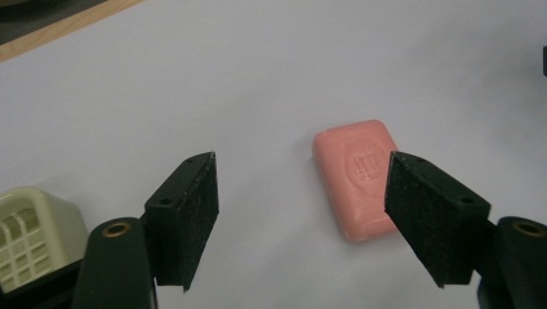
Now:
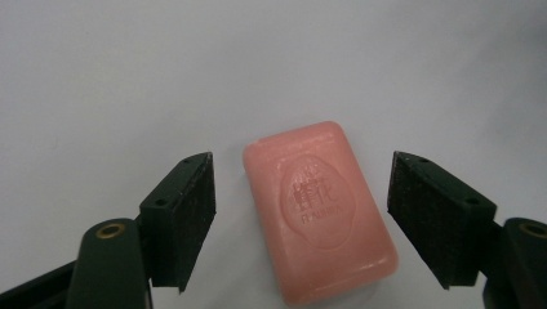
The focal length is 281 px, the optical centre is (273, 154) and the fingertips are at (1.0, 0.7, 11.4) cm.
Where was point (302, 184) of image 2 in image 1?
[359, 157]
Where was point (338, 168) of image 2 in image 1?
[383, 148]
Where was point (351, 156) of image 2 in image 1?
[392, 142]
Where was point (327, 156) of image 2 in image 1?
[375, 141]
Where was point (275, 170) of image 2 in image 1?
[340, 148]
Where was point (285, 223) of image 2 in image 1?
[349, 180]
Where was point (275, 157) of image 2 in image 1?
[339, 140]
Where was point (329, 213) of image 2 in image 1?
[379, 175]
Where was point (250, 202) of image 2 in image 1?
[315, 175]
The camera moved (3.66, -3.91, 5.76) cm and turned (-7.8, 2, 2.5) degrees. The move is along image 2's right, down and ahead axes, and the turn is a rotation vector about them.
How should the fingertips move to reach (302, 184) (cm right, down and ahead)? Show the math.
Same point in image 1: (359, 157)
Lens distortion: small
Corrected for the turn = (359, 157) rotated by (7.8, -2, -2.5) degrees = (348, 115)
Shift in y = 115 - 184 = -69 px
Pixels from centre = 115 - 154 = -39 px
Depth = (focal length * move down - pixels from centre * move ahead) / shift = (281 * (-3.91) - (-39) * 5.76) / (-69) = (-1098.71 - (-224.64)) / (-69) = -874.07 / (-69) = 12.7 cm
Right of the camera = (x - centre x) * depth / focal length = (302 - 273) * 12.7 / 281 = 1.3 cm
Down from the camera = (y - centre y) * depth / focal length = (184 - 154) * 12.7 / 281 = 1.4 cm
From the fingertips = (right, down, depth) - fingertips = (1.3, 1.4, 12.7) - (1.0, 0.7, 11.4) = (0.3, 0.7, 1.3) cm
Between the fingers? maybe
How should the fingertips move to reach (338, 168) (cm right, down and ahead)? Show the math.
Same point in image 1: (383, 148)
Lens distortion: small
Corrected for the turn = (383, 148) rotated by (7.8, -2, -2.5) degrees = (372, 105)
Shift in y = 105 - 168 = -63 px
Pixels from centre = 105 - 154 = -49 px
Depth = (focal length * move down - pixels from centre * move ahead) / shift = (281 * (-3.91) - (-49) * 5.76) / (-63) = (-1098.71 - (-282.24)) / (-63) = -816.47 / (-63) = 13.0 cm
Right of the camera = (x - centre x) * depth / focal length = (338 - 273) * 13.0 / 281 = 3.0 cm
Down from the camera = (y - centre y) * depth / focal length = (168 - 154) * 13.0 / 281 = 0.6 cm
From the fingertips = (right, down, depth) - fingertips = (3.0, 0.6, 13.0) - (1.0, 0.7, 11.4) = (2.0, -0.1, 1.6) cm
Between the fingers? no
